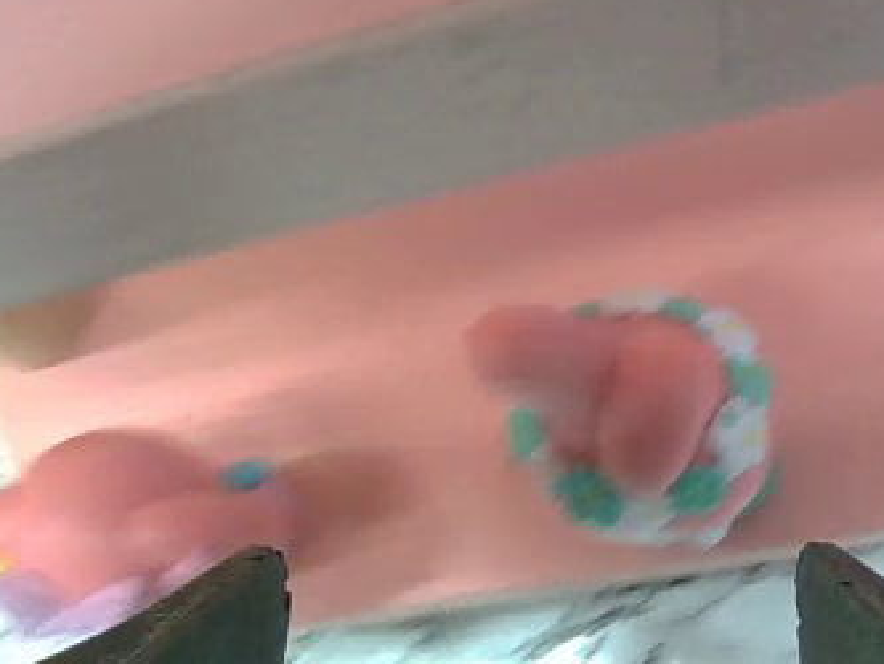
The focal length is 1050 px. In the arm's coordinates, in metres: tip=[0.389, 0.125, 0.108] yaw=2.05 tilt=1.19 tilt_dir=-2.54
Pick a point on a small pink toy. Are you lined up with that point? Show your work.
Small pink toy: at (115, 516)
Where the gripper would land if lowered straight down: (675, 638)
Error right in the picture ≈ -0.080 m
Error up in the picture ≈ 0.016 m
Picture right, in the arm's axes = (cos(yaw), sin(yaw)) = (cos(2.05), sin(2.05)) = (-0.461, 0.887)
Picture up, in the arm's axes = (-sin(yaw), cos(yaw)) = (-0.887, -0.461)
Move = error right · picture right + error up · picture up = -0.080 · (-0.461, 0.887) + 0.016 · (-0.887, -0.461) = (0.023, -0.078) m
New position = tip + move = (0.389, 0.125) + (0.023, -0.078) = (0.412, 0.047) m
Distance to move = √(0.023² + (-0.078)²) = 0.081 m
Lined up (within 0.02 m)? 0.081 ≥ 0.02, so no
